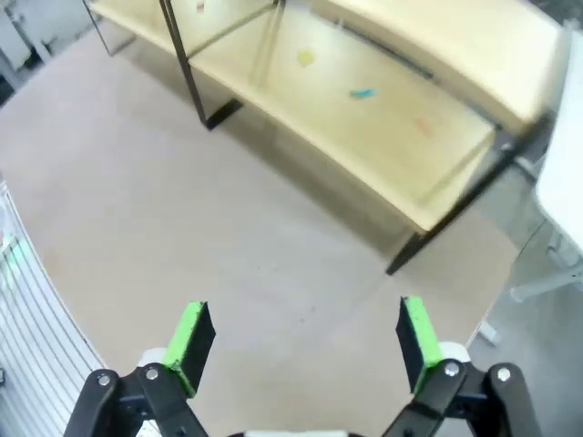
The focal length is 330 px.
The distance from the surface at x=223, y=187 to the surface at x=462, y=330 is 17.2 in.
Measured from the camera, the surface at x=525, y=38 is 7.3 in away.
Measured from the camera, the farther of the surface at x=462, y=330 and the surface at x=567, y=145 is the surface at x=567, y=145.
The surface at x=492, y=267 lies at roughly 18.5 in from the camera.
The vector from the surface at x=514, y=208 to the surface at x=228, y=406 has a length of 66.3 in.
